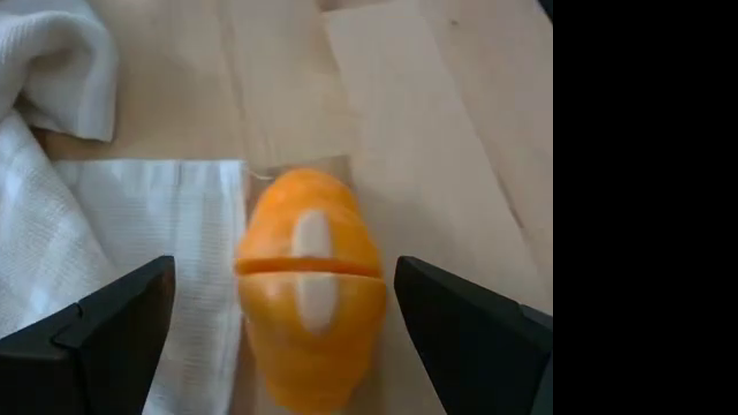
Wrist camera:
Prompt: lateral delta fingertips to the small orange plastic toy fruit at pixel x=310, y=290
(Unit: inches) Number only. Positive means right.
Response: +0.1

